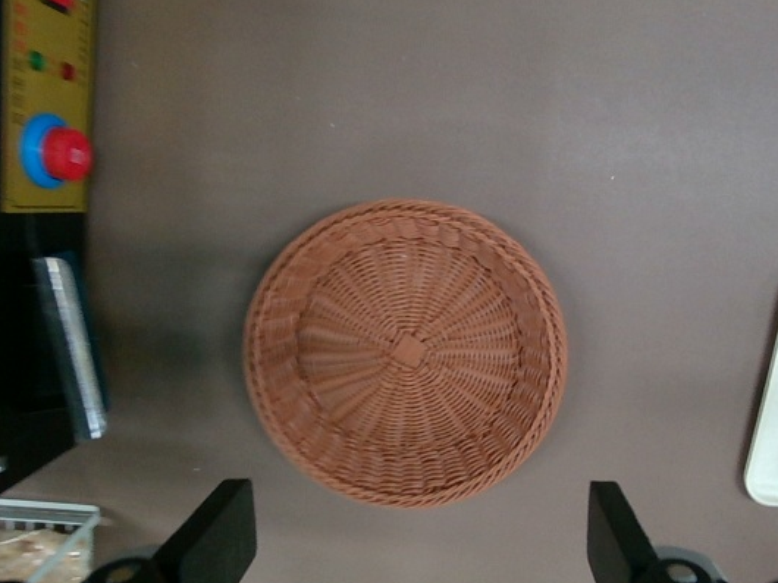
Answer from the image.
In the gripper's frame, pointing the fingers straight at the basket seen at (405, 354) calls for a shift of 4.6 centimeters to the left and 5.9 centimeters down.
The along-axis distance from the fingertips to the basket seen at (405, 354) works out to 38.9 centimeters.
